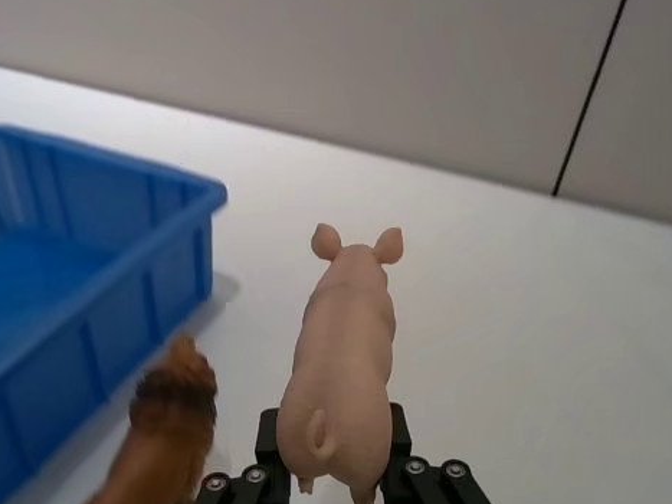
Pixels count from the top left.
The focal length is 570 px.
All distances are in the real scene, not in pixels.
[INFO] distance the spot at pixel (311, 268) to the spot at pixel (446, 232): 12.4 centimetres
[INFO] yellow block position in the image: Yellow block not found
